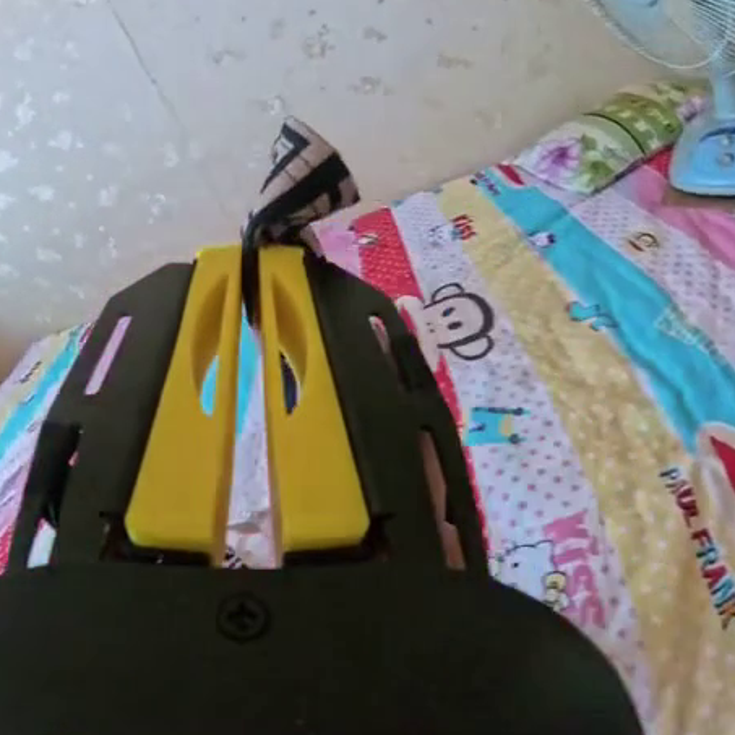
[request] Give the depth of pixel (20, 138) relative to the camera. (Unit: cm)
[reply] Approximately 81.2 centimetres.
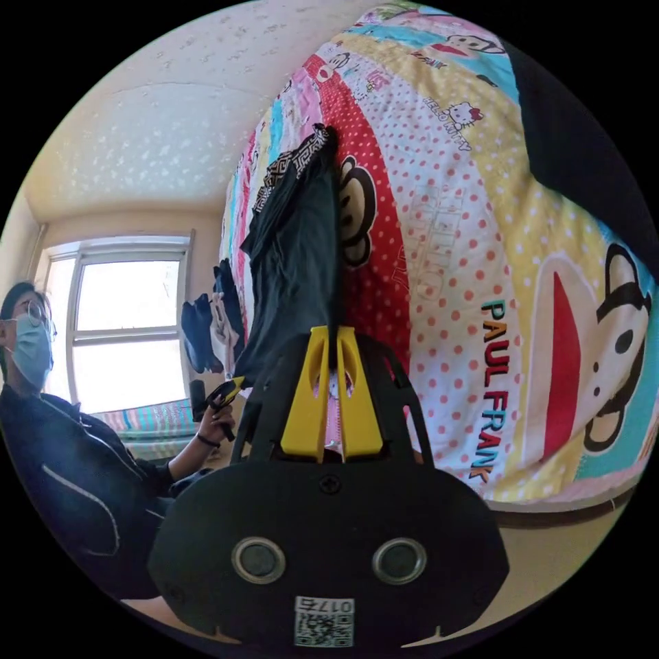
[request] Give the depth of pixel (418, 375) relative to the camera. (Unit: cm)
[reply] Approximately 16.5 centimetres.
